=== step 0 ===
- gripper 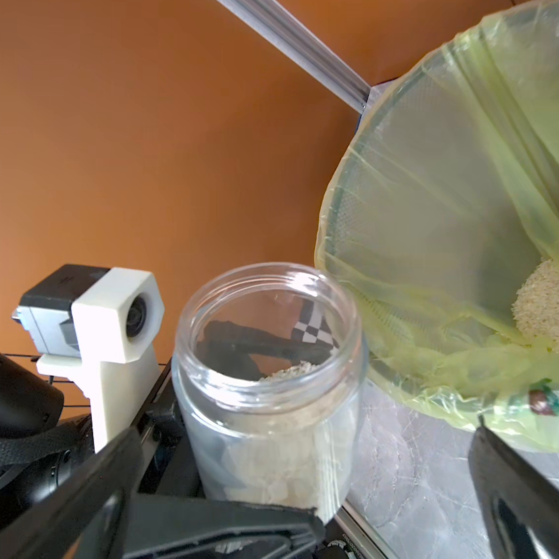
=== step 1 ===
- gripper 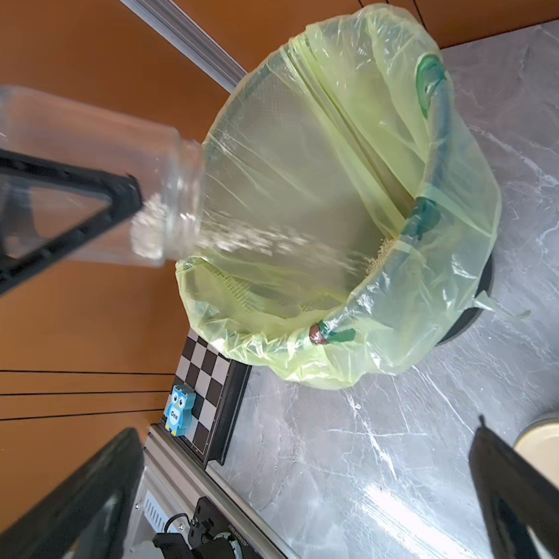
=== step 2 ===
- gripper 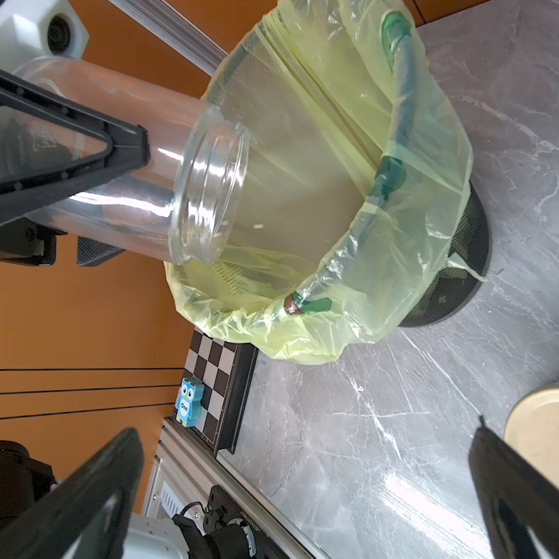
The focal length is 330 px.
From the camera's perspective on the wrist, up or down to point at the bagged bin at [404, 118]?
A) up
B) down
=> A
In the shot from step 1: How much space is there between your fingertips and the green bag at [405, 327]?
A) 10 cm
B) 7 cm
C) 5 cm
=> A
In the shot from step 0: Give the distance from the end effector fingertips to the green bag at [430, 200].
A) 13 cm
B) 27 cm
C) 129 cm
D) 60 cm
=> B
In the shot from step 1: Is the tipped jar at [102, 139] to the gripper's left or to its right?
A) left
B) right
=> A
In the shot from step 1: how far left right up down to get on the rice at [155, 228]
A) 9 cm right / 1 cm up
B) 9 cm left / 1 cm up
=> B
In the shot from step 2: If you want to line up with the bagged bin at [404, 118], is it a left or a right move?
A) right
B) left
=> A
